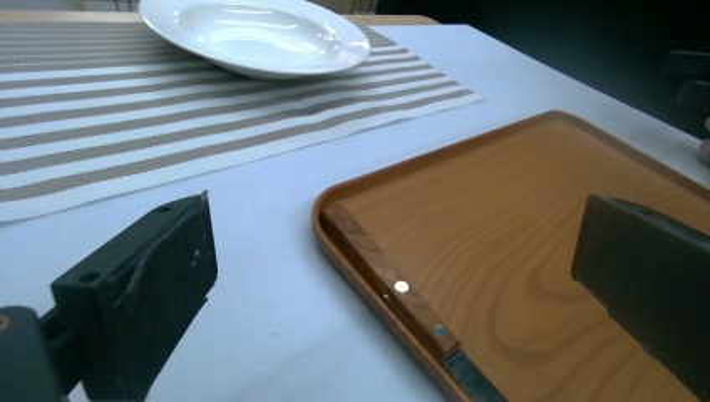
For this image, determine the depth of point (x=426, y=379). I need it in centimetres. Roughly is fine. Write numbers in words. Sixteen centimetres.
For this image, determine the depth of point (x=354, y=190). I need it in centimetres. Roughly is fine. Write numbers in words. Twenty-three centimetres.
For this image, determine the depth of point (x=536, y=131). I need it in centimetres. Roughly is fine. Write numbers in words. Thirty-eight centimetres.
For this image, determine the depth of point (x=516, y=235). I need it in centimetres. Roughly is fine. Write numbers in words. Twenty-five centimetres.
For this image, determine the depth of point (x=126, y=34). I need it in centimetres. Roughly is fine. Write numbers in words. Thirty-four centimetres.
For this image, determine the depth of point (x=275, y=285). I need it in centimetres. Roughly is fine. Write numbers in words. Eighteen centimetres.
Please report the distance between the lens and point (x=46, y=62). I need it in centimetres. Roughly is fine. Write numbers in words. Twenty-seven centimetres.
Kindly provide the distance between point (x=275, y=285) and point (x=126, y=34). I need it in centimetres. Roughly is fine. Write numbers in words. Thirty-one centimetres.
